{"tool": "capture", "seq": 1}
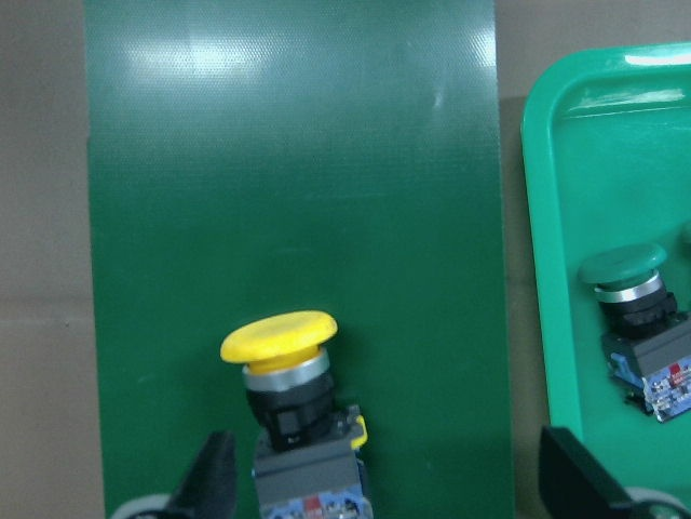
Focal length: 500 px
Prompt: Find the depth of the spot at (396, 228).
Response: 18.0 cm

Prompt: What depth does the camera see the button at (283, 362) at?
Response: 15.7 cm

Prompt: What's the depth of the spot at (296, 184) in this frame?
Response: 17.8 cm

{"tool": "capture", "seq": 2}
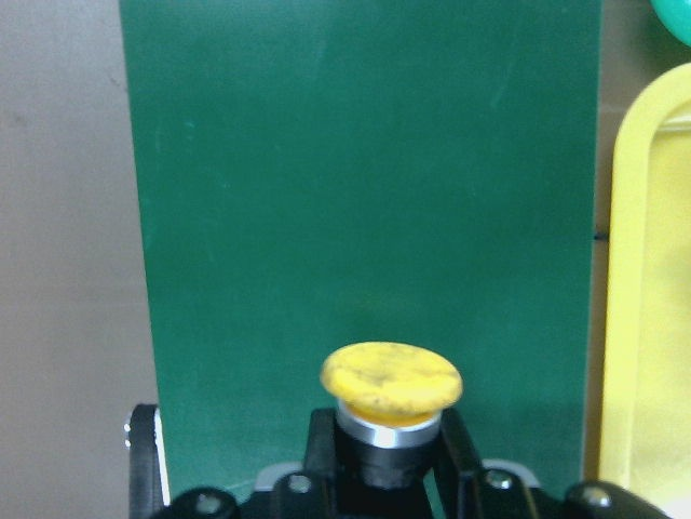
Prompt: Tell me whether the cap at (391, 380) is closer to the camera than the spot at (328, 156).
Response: yes

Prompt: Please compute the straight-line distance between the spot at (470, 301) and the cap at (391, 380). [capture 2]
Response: 4.9 cm

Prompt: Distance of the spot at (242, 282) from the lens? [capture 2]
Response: 16.8 cm

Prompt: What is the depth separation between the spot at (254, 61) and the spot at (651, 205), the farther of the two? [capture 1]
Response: 8.2 cm

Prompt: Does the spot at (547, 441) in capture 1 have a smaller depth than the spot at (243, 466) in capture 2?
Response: yes

